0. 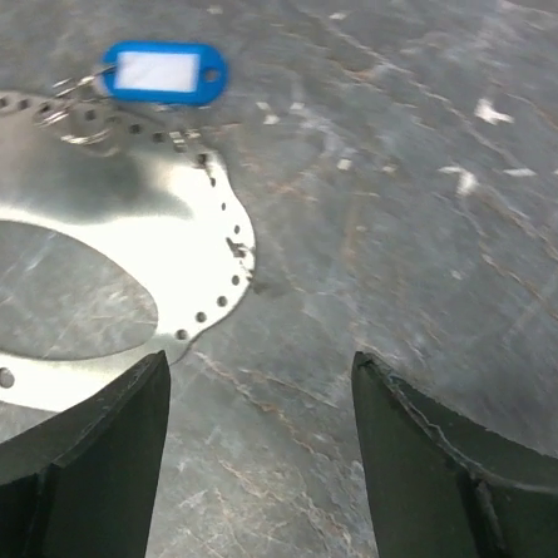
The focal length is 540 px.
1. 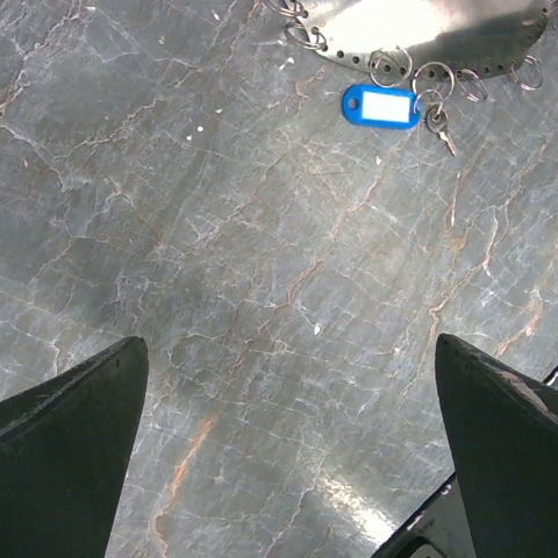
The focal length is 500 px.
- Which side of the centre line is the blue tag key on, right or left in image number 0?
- Left
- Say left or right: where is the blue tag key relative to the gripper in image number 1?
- Right
